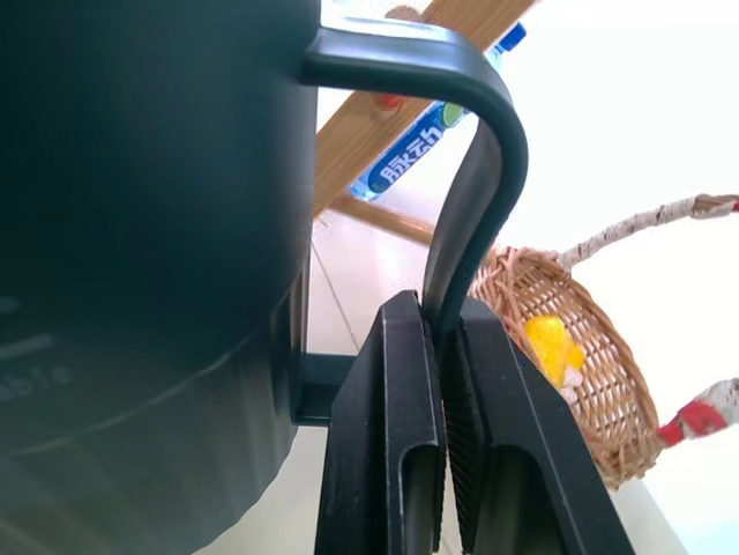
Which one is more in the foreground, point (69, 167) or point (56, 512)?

Point (69, 167) sits closer.

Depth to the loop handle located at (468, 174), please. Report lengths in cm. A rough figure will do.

Somewhere near 7 cm.

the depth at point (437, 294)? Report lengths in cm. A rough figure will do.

Estimated at 8 cm.

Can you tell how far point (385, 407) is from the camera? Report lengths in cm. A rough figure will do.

About 6 cm from the camera.

